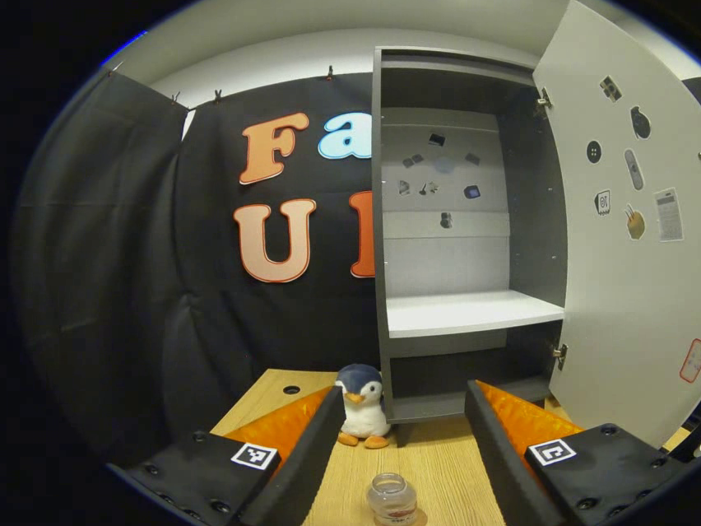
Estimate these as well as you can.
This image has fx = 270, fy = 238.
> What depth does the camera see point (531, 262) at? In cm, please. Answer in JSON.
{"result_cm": 53.4}
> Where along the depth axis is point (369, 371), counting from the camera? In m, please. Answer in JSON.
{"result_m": 0.500}
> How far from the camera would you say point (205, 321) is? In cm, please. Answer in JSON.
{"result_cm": 95.1}
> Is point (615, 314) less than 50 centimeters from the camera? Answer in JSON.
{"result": true}
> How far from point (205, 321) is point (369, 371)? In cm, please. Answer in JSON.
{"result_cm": 78.4}
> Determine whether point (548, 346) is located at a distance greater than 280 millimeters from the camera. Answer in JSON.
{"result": true}
